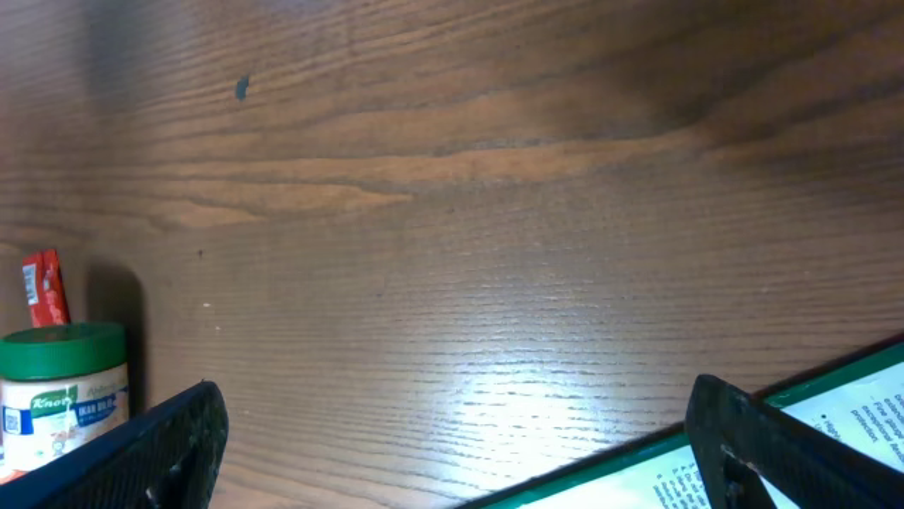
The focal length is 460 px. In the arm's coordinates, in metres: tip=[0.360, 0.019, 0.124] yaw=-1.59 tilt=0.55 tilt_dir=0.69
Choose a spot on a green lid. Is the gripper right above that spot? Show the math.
Green lid: pixel (79, 348)
Going straight down, the gripper lands at: (553, 321)
Offset right in the picture: about -0.296 m
Offset up in the picture: about -0.033 m
Picture right, in the arm's axes = (cos(yaw), sin(yaw)) = (cos(-1.59), sin(-1.59)) = (-0.019, -1.000)
Picture up, in the arm's axes = (-sin(yaw), cos(yaw)) = (1.000, -0.019)
Move = offset right * picture right + offset up * picture up = -0.296 * (-0.019, -1.000) + (-0.033) * (1.000, -0.019) = (-0.027, 0.297) m
Goal = tip + move = (0.360, 0.019) + (-0.027, 0.297) = (0.333, 0.316) m
Length of the move = sqrt((-0.027)^2 + 0.297^2) = 0.298 m
Lined up (within 0.02 m)? 0.298 >= 0.02, so no
